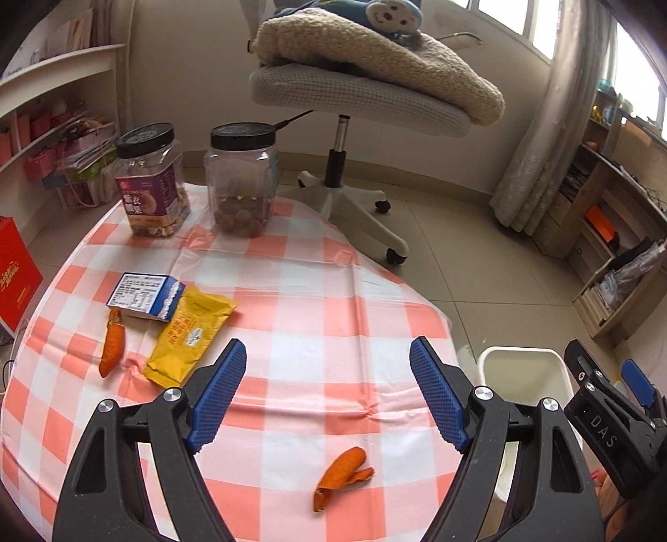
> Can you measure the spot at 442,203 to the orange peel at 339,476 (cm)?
About 132.8 centimeters, straight-line.
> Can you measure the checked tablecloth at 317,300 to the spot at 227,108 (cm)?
About 110.2 centimeters, straight-line.
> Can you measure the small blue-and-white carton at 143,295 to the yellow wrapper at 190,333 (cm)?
About 7.9 centimeters, straight-line.
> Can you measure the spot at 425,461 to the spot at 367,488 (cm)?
About 6.5 centimeters, straight-line.
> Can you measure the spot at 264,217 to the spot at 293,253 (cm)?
About 7.7 centimeters, straight-line.
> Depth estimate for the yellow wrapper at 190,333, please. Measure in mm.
The camera is 249 millimeters from the yellow wrapper at 190,333.
